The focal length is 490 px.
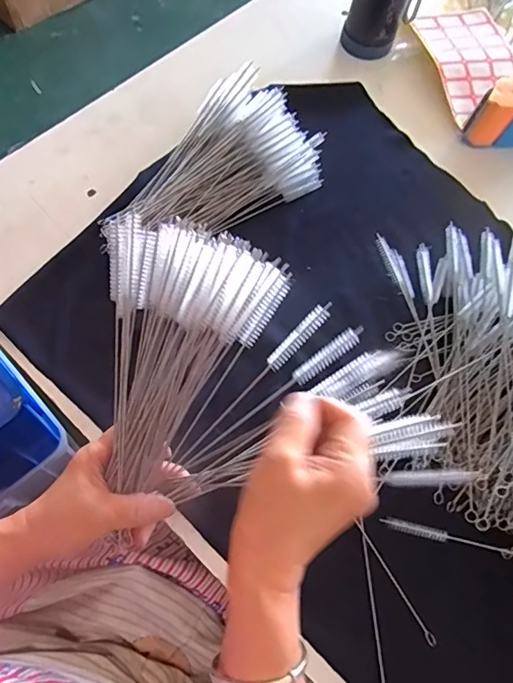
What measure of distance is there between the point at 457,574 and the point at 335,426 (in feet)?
1.055

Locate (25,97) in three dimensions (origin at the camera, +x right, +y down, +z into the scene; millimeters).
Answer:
(-723, -752, 1513)

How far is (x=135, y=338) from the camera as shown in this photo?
1.106ft

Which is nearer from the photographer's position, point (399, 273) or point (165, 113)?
point (399, 273)

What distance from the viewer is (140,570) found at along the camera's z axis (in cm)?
42.4

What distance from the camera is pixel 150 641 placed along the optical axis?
1.395 ft

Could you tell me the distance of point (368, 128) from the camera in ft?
2.096

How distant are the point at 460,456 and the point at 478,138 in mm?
400

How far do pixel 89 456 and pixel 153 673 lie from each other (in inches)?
8.83

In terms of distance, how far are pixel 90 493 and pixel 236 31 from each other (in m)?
0.622

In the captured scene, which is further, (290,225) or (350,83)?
(350,83)

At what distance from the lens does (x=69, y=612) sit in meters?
0.411

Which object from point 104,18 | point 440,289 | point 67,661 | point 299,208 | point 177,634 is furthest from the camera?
point 104,18

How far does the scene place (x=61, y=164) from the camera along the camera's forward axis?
1.857 ft

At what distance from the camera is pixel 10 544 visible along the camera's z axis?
1.061ft

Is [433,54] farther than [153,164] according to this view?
Yes

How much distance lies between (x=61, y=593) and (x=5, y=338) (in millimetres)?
255

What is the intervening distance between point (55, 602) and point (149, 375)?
9.54 inches

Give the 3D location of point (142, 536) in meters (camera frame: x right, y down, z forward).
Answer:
(-0.088, 0.151, 0.358)

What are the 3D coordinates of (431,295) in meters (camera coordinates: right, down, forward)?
(0.174, -0.044, 0.519)

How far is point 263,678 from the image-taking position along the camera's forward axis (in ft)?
0.840

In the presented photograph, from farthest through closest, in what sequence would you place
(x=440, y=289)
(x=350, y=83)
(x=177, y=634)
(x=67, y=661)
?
(x=350, y=83)
(x=440, y=289)
(x=177, y=634)
(x=67, y=661)

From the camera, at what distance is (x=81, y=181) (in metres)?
0.560
